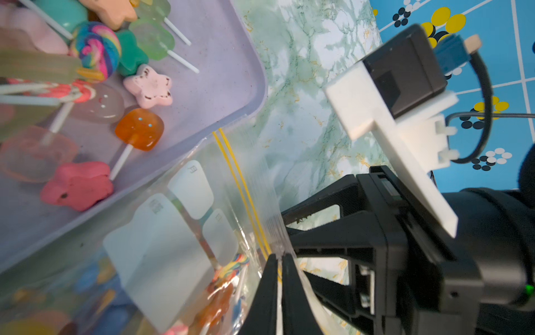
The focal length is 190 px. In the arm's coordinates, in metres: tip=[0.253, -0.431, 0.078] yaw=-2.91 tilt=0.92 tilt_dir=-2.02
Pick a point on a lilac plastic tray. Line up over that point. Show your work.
Lilac plastic tray: at (216, 95)
Going straight down, the gripper lands at: (246, 251)
Error right in the picture: about -0.015 m
Error up in the picture: about 0.104 m
Picture right, in the arm's axes = (cos(yaw), sin(yaw)) = (cos(-2.91), sin(-2.91)) = (-0.973, -0.230)
Picture up, in the arm's axes = (-sin(yaw), cos(yaw)) = (0.230, -0.973)
Move = error right * picture right + error up * picture up = -0.015 * (-0.973, -0.230) + 0.104 * (0.230, -0.973) = (0.039, -0.098) m
Target = tip + move = (0.253, -0.431) + (0.039, -0.098) = (0.292, -0.529) m
Distance to move = sqrt(0.039^2 + (-0.098)^2) = 0.105 m
Lined up before the move (within 0.02 m)? 0.105 >= 0.02, so no
